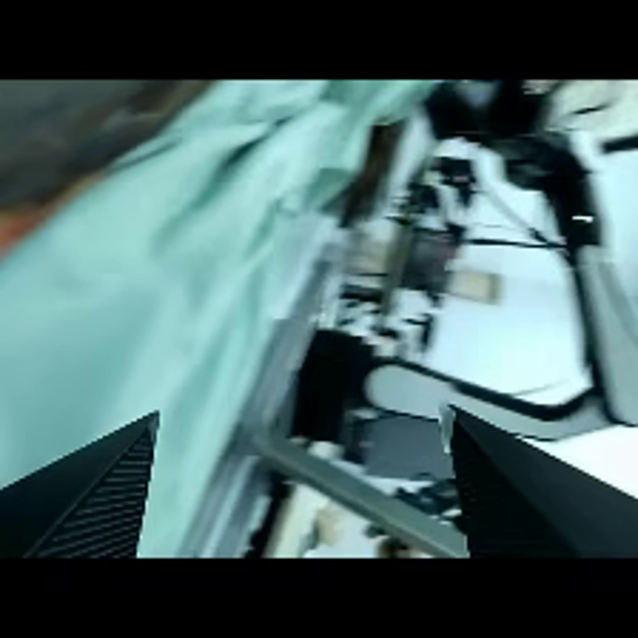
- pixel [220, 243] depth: 0.40 meters
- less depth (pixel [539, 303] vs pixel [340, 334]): pixel [340, 334]
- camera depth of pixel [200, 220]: 0.36 meters
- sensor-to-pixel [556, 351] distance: 4.28 meters
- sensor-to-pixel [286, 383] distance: 0.75 meters
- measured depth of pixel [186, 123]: 0.32 meters
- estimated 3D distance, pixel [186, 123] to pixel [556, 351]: 4.31 meters
